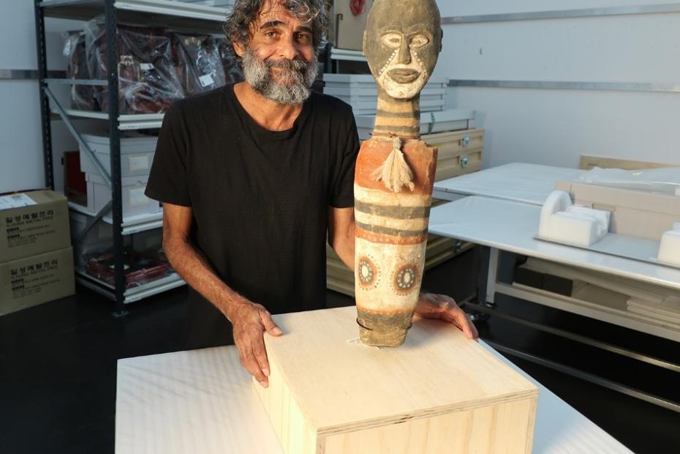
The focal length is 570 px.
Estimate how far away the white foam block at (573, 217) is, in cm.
199.7
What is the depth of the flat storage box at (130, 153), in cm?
278.3
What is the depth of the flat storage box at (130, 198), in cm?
285.7
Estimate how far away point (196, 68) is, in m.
2.975
